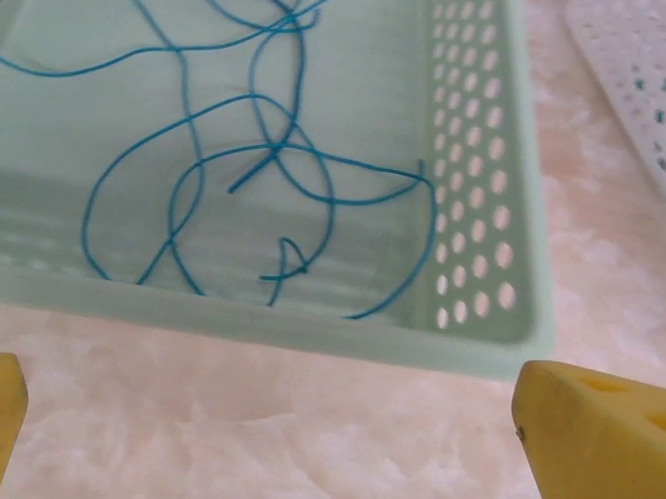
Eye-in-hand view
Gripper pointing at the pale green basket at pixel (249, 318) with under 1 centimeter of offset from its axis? no
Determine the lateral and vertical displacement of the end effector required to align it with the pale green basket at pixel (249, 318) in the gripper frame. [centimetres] left by 0.6 centimeters / down by 2.1 centimeters
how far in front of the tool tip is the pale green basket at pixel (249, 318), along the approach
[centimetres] 4.4 centimeters
